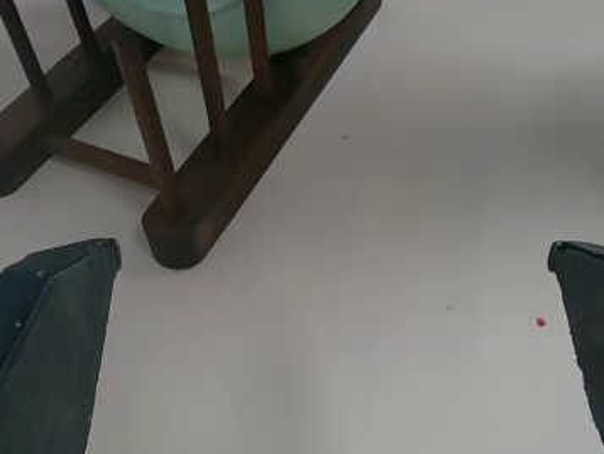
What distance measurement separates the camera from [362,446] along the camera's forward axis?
19.7 centimetres

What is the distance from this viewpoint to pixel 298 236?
25.1cm

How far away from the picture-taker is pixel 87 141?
29.2 cm

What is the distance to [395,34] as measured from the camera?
1.082 feet

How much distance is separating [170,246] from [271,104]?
77 millimetres

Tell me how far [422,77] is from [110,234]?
0.513ft

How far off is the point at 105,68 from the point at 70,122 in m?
0.033

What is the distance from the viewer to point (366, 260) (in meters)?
0.242

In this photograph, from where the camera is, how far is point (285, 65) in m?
0.289

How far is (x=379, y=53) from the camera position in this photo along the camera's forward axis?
32.1 centimetres

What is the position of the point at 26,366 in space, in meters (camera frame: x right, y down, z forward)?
(-0.028, 0.014, 0.067)

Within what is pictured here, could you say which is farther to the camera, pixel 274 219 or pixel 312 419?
pixel 274 219

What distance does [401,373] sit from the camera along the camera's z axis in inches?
8.32

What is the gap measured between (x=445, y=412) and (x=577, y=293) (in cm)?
11.2

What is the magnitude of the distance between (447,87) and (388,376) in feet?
0.485

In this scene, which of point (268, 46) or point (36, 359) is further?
point (268, 46)

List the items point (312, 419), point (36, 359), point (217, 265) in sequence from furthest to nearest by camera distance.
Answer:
1. point (217, 265)
2. point (312, 419)
3. point (36, 359)

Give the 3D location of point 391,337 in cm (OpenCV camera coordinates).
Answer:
(2.9, 3.6, 22.0)

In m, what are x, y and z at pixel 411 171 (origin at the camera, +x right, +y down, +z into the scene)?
(0.044, -0.022, 0.269)

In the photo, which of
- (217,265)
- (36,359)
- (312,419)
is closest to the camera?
(36,359)

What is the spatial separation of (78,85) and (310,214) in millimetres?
123

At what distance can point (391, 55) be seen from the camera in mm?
319

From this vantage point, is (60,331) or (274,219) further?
(274,219)
